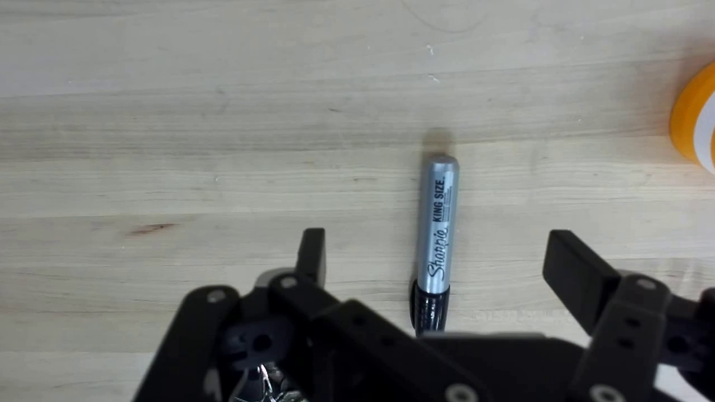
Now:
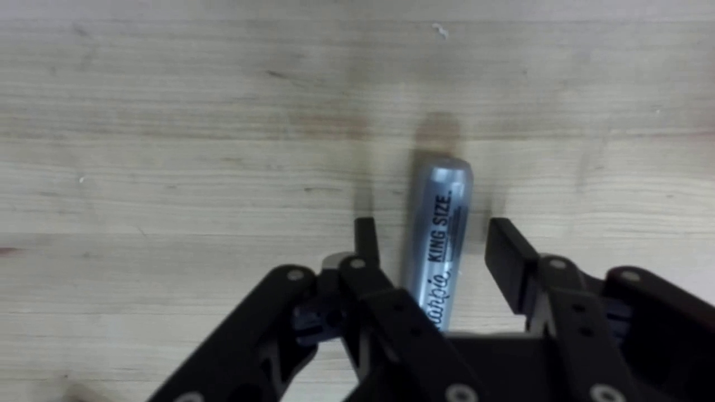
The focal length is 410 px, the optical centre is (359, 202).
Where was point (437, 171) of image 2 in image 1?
[435, 165]
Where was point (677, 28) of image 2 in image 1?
[584, 68]
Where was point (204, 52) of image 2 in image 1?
[291, 99]
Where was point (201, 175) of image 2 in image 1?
[289, 173]
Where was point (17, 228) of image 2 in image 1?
[176, 211]
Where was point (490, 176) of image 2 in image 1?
[472, 166]
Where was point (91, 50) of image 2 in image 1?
[226, 102]
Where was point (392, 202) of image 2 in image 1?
[410, 185]
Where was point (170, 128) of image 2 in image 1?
[270, 145]
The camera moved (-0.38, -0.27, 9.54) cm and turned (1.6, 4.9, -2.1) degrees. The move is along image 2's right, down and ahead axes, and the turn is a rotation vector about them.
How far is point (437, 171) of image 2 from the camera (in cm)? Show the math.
Match in image 1: (435, 165)
Lens distortion: small
With the camera's turn undone = (435, 165) rotated by (-1.6, -4.9, 2.1) degrees = (400, 179)
Parallax in x = 400 − 437 = -37 px
Pixels from centre = 400 − 359 = 41 px
Depth = (focal length × move right − pixels from centre × move ahead) / parallax = (410 × (-0.38) − 41 × 9.54) / (-37) = (-155.8 − 391.14) / (-37) = -546.94 / (-37) = 14.8 cm
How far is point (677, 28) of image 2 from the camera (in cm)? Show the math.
Match in image 1: (584, 68)
Lens distortion: small
With the camera's turn undone = (584, 68) rotated by (-1.6, -4.9, 2.1) degrees = (543, 93)
Parallax in x = 543 − 677 = -134 px
Pixels from centre = 543 − 359 = 184 px
Depth = (focal length × move right − pixels from centre × move ahead) / parallax = (410 × (-0.38) − 184 × 9.54) / (-134) = (-155.8 − 1755.36) / (-134) = -1911.16 / (-134) = 14.3 cm
